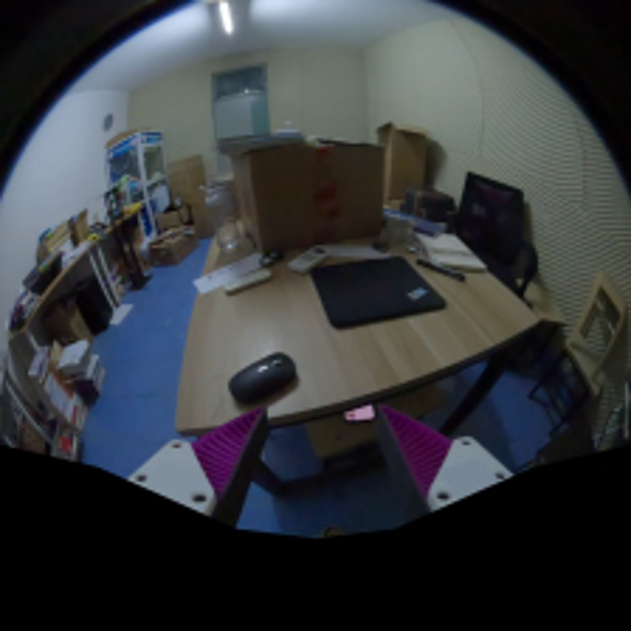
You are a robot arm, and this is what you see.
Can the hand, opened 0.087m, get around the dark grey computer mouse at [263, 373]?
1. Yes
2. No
1

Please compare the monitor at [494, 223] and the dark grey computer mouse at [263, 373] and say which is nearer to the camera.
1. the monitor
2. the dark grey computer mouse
2

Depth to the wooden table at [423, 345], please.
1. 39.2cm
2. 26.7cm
1

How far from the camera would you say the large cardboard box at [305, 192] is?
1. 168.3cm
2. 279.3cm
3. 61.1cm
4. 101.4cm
3

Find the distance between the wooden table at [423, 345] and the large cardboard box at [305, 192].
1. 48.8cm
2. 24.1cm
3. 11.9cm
1

